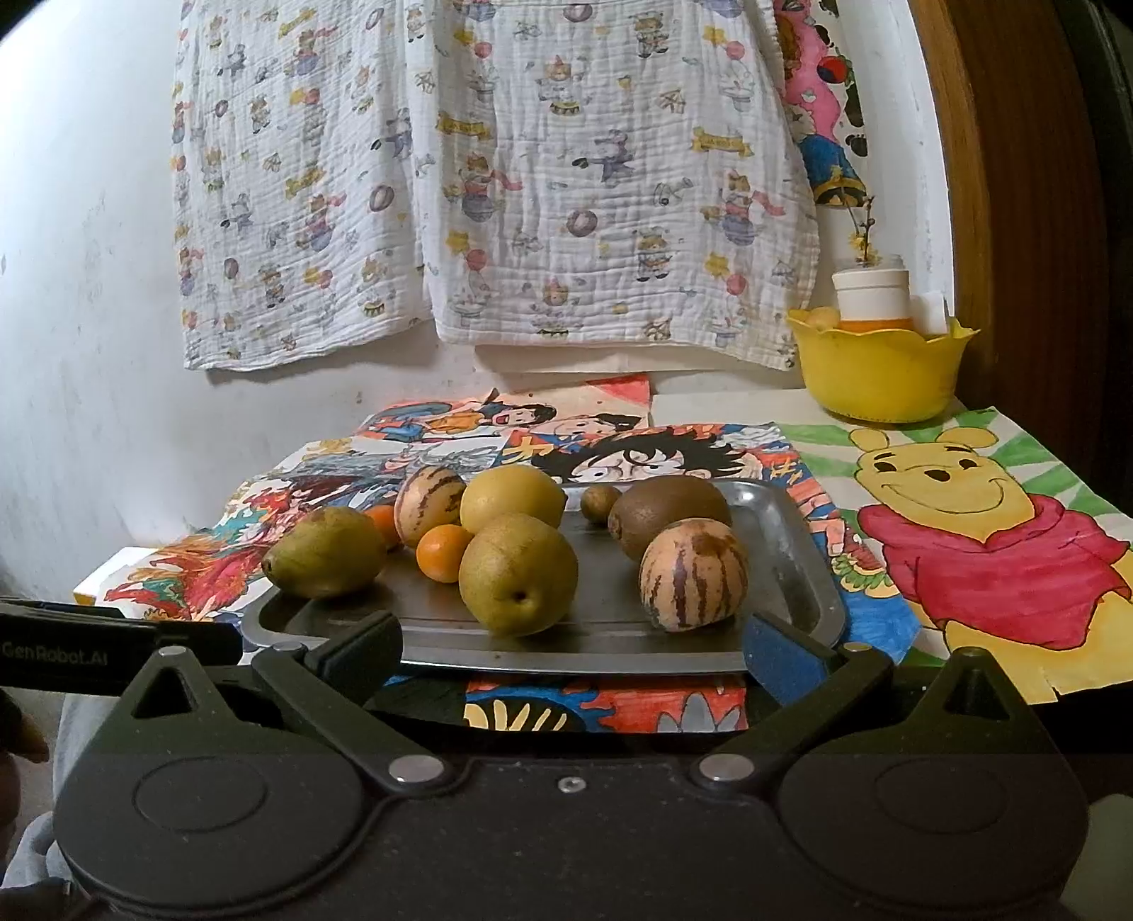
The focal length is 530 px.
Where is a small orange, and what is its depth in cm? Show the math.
Location: (442, 545)
Edges: (431, 578), (451, 524)
Size in pixels = √((451 - 431)² + (578 - 524)²) = 58 px
Real size ≈ 3.2 cm
Depth = focal length × real size / size in pixels = 530 × 3.2 / 58 = 29.2 cm
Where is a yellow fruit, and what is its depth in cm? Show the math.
Location: (517, 487)
Edges: (461, 501), (564, 493)
Size in pixels = √((564 - 461)² + (501 - 493)²) = 103 px
Real size ≈ 6.1 cm
Depth = focal length × real size / size in pixels = 530 × 6.1 / 103 = 31.4 cm
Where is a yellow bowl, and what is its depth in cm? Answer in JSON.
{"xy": [883, 375], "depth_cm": 41.6}
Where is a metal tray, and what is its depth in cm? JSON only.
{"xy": [607, 635], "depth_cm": 23.8}
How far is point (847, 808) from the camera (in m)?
0.044
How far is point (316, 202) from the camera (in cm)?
60.7
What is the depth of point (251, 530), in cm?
39.6
